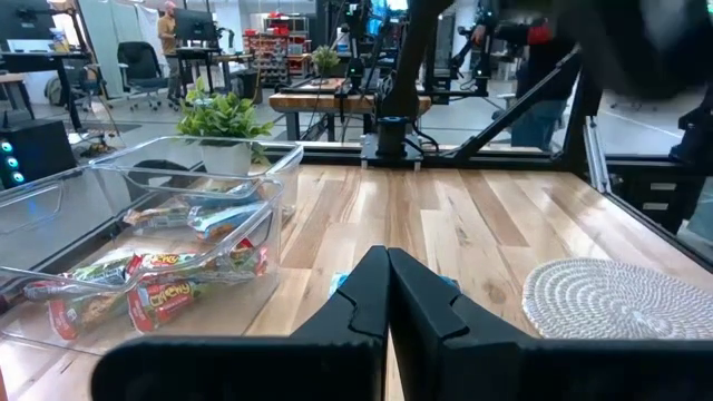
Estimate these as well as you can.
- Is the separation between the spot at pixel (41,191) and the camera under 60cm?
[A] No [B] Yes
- B
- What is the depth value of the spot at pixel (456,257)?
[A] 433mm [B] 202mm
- A
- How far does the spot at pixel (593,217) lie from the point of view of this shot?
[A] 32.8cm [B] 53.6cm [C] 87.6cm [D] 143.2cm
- B
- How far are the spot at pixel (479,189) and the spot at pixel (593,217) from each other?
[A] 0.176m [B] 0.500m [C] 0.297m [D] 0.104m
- A
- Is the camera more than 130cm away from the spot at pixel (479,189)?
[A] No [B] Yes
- A
